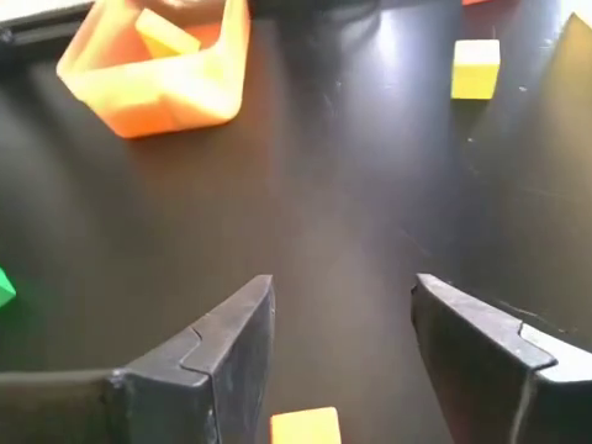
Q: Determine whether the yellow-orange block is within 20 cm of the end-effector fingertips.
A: yes
